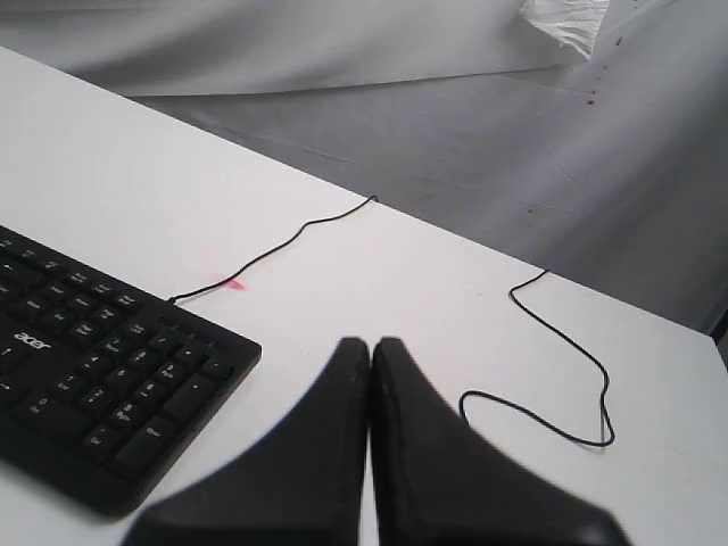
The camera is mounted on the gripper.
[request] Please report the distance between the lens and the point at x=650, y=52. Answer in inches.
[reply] 41.1 inches
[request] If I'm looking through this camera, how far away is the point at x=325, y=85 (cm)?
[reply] 122.3 centimeters
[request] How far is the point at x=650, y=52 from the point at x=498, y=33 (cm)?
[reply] 27.6 centimeters
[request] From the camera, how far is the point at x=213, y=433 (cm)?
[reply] 33.5 centimeters
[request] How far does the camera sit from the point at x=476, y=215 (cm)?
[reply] 125.9 centimeters
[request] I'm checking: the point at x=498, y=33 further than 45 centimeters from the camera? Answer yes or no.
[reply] Yes
